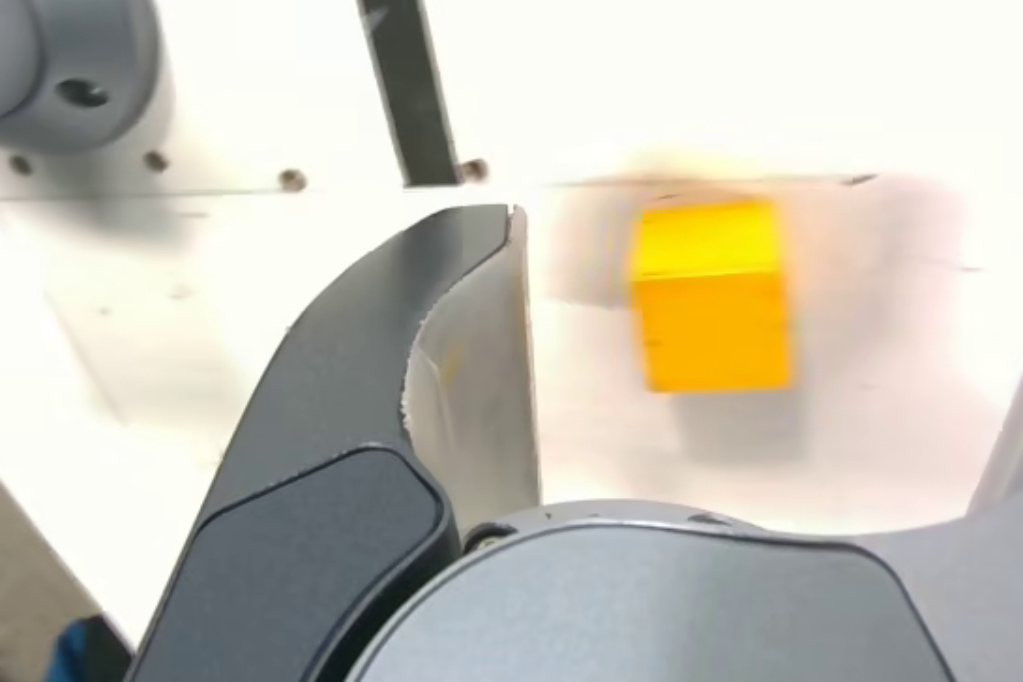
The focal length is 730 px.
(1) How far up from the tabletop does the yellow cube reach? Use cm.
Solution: 4.0
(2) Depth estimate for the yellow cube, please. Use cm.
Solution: 19.1
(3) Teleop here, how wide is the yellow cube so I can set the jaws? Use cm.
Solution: 3.9
